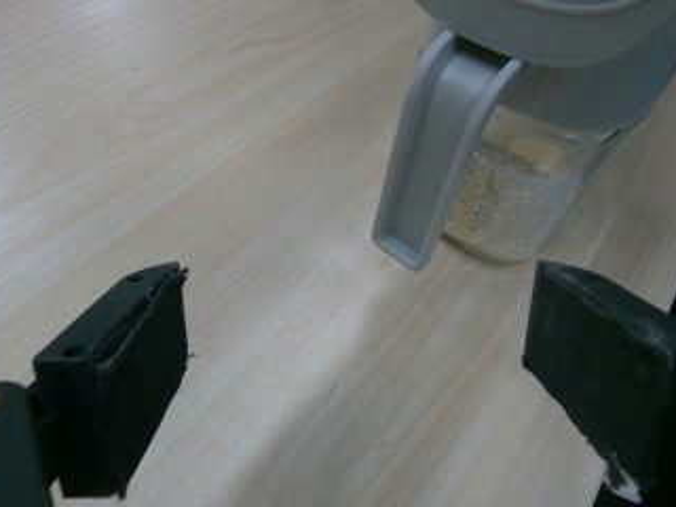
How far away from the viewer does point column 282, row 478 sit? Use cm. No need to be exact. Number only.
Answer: 14
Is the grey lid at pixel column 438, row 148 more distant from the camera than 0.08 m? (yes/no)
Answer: Yes.
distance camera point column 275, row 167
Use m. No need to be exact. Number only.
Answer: 0.22
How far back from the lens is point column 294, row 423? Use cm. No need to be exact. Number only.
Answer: 15
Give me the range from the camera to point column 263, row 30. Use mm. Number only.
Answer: 298
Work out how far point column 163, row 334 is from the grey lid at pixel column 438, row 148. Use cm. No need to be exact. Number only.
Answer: 9
